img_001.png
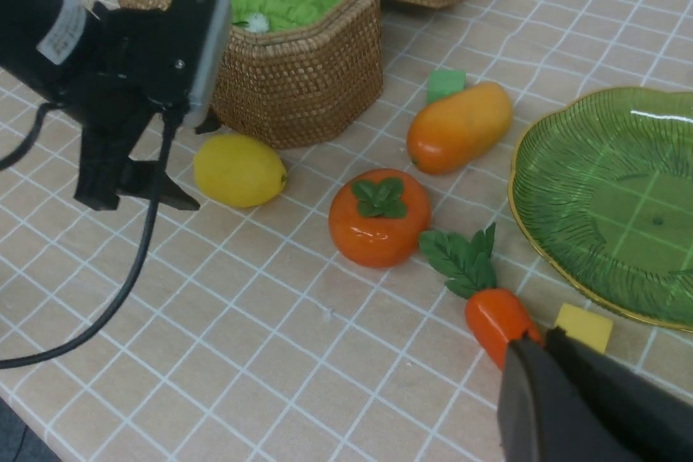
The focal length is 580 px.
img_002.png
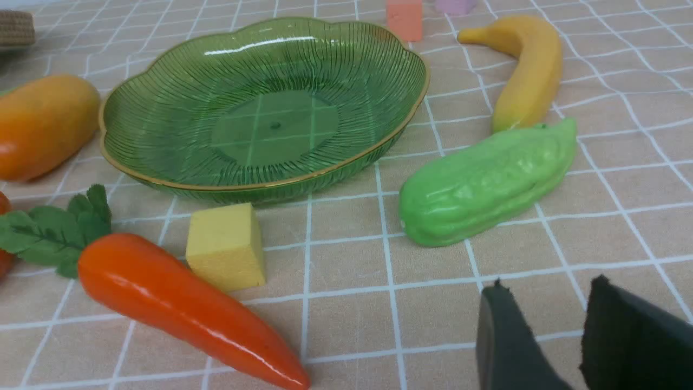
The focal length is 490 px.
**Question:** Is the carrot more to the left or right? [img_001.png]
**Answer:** right

